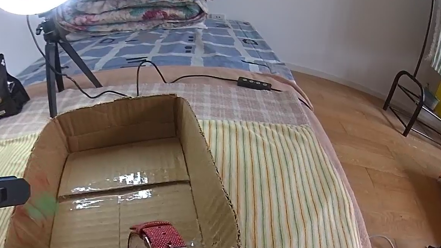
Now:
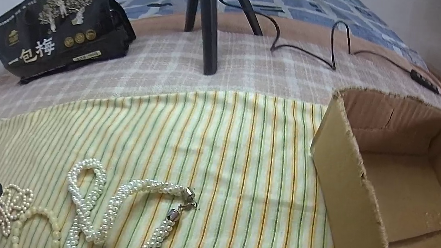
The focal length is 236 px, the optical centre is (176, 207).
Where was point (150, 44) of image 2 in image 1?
[33, 104]
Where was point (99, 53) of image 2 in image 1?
[4, 112]
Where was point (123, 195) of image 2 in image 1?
out of view
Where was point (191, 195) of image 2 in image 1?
hidden
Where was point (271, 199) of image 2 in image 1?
hidden
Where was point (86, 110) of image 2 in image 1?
out of view
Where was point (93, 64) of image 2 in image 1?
[1, 119]
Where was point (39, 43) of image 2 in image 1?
out of view
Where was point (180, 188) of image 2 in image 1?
hidden
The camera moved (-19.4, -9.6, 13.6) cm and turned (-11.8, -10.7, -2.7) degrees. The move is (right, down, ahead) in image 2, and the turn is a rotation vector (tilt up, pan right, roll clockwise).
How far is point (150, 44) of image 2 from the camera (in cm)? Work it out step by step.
In image 1: (33, 104)
Lens distortion: too large to triangulate
Depth ~ 28.2 cm
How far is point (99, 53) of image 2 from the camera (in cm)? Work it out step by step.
In image 1: (4, 112)
Lens distortion: too large to triangulate
Depth ~ 27.3 cm
